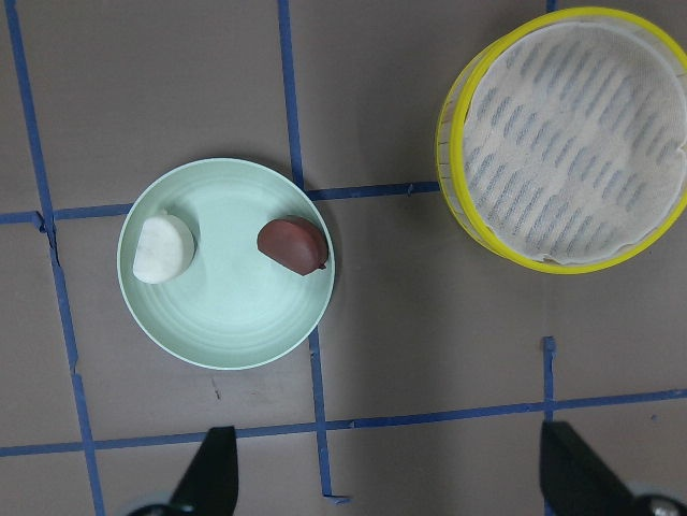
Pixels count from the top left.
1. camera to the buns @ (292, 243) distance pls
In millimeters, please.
441 mm
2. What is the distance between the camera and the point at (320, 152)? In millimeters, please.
472 mm
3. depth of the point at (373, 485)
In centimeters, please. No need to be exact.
53 cm
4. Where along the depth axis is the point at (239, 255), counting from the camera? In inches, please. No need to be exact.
19 in
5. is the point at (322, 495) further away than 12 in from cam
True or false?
True
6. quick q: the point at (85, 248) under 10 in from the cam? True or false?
False
